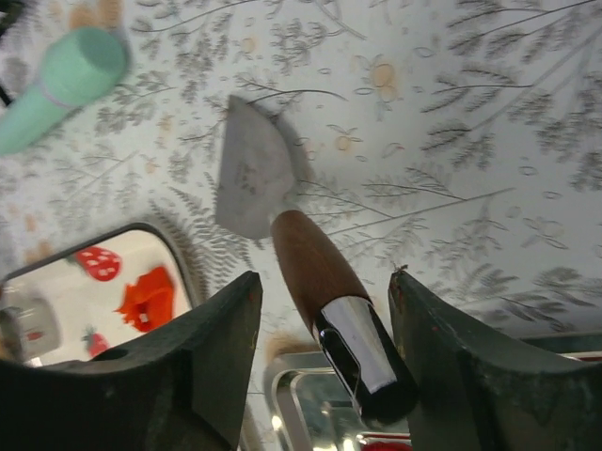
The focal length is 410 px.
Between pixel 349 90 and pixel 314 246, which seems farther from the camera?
pixel 349 90

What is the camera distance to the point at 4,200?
19.57 inches

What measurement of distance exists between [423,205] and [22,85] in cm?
41.7

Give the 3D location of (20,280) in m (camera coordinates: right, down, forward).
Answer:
(-0.331, 0.065, 0.498)

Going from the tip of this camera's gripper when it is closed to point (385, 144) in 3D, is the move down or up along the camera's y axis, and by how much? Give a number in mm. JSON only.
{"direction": "up", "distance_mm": 64}

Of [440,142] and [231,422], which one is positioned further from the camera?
[440,142]

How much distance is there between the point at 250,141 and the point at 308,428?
0.684 ft

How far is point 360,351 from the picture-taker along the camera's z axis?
4.20 inches

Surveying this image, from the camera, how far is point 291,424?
298 mm

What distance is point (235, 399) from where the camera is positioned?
0.374 feet

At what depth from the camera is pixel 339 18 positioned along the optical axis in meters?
0.219

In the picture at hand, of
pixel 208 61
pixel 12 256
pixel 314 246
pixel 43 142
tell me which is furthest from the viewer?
pixel 12 256

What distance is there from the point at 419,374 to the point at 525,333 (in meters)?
0.127

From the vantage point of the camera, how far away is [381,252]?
0.766 ft

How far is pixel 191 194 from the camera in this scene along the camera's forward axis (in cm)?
31.4

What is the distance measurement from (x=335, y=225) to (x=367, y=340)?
5.58 inches

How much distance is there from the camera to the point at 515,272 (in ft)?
0.636

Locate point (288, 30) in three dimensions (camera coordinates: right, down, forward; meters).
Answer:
(-0.007, -0.114, 0.238)

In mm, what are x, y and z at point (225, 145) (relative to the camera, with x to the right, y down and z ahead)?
(-50, -54, 276)

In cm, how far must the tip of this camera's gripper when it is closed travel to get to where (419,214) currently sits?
9.1

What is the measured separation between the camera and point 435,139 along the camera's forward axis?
0.203 meters

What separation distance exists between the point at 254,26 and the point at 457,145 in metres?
0.143

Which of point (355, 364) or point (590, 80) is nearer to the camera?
point (355, 364)

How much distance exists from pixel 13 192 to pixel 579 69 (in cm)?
54.3

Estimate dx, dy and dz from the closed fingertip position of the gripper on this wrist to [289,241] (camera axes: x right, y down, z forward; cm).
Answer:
(-1.3, -1.4, 0.8)

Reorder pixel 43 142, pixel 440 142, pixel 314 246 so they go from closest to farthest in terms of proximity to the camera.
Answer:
pixel 314 246, pixel 440 142, pixel 43 142

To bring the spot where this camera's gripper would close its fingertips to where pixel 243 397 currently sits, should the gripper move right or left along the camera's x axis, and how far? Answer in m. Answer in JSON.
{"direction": "left", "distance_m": 0.026}
